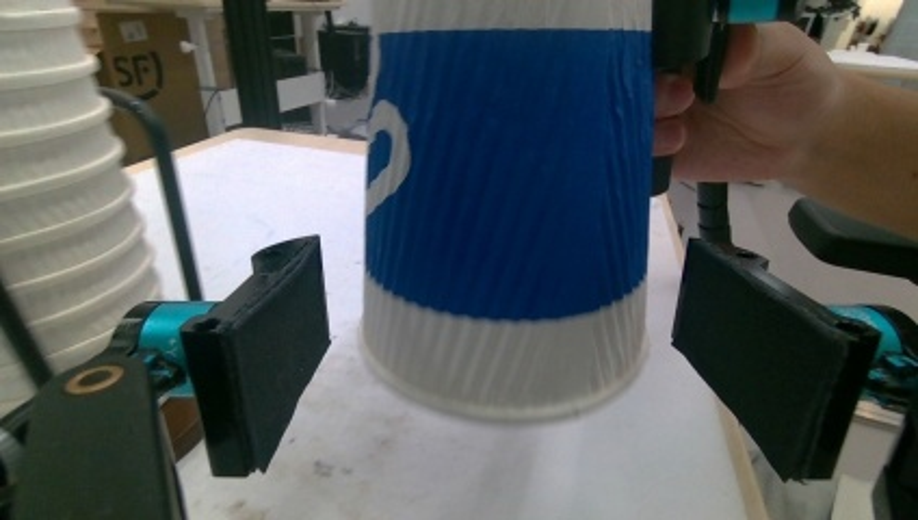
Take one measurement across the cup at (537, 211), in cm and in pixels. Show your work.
Actual size ~ 5.7 cm
Endpoints: (366, 211), (648, 211)
Size in pixels = 648 - 366 = 282 px
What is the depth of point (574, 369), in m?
0.091
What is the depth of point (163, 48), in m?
2.161
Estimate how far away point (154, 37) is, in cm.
212.0
